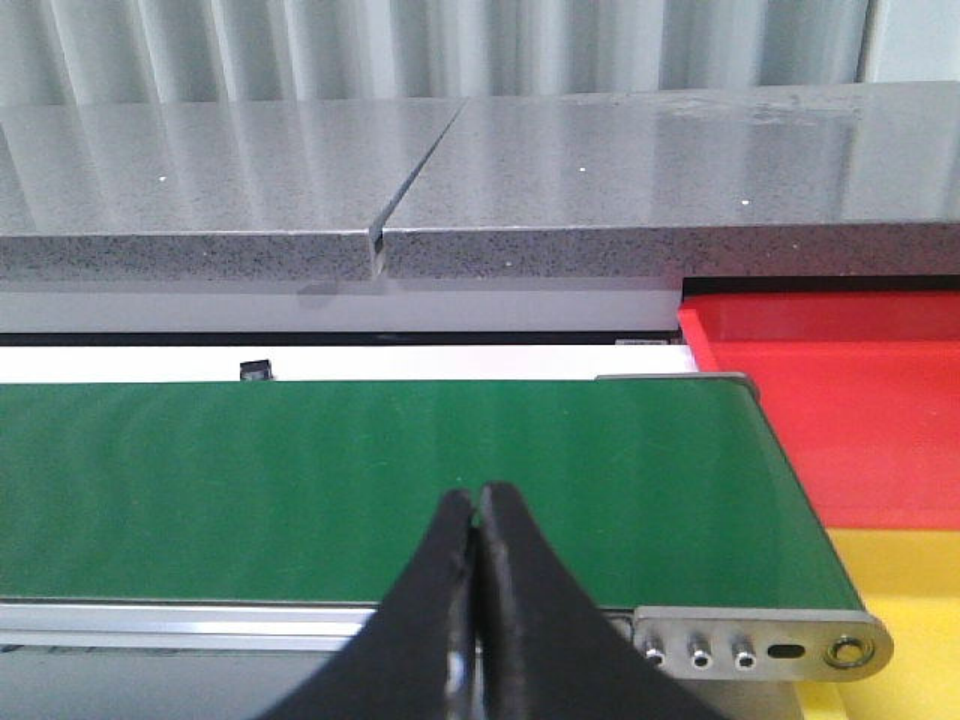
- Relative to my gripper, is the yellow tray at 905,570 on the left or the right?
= right
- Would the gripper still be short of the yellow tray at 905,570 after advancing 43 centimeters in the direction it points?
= No
